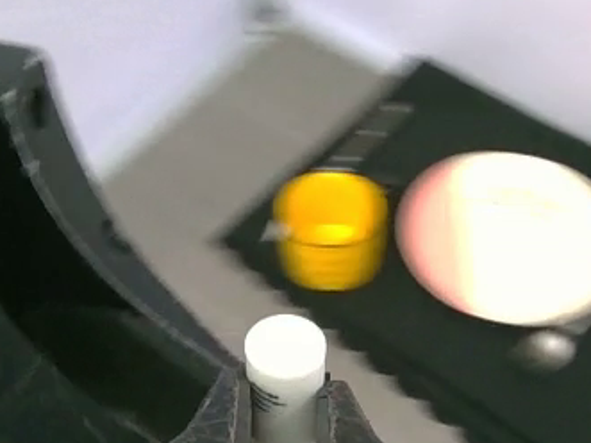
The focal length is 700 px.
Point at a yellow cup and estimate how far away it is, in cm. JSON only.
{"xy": [331, 213], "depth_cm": 69.0}
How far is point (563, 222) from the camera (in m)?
0.71
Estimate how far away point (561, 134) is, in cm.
77.0
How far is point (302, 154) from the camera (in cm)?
79.2
